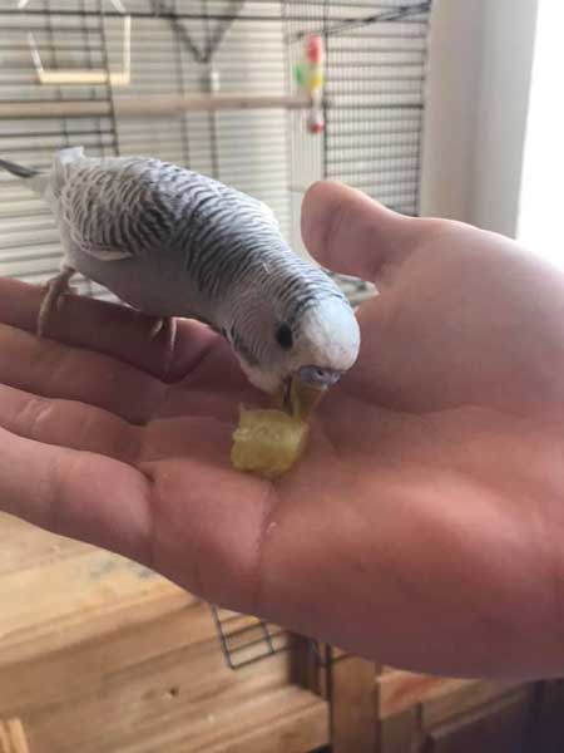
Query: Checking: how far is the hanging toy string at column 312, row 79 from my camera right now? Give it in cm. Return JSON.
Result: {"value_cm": 90.9}
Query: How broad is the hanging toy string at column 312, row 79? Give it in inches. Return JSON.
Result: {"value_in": 0.9}
